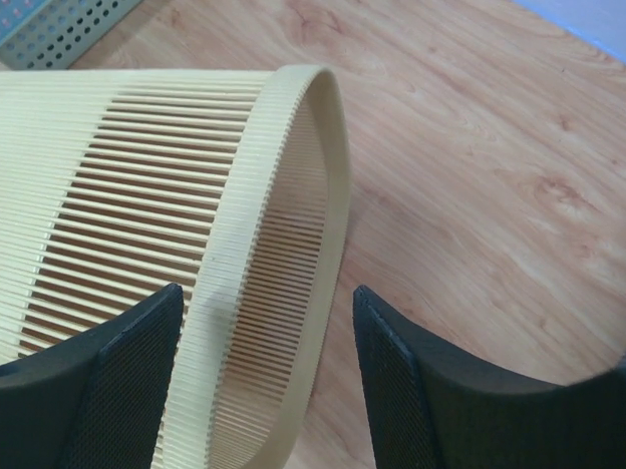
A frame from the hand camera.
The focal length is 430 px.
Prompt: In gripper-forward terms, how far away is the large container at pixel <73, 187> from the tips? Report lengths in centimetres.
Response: The large container at pixel <73, 187>: 6.7 cm.

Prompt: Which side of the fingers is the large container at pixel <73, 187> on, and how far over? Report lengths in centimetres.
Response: Roughly 9.4 cm left for the large container at pixel <73, 187>.

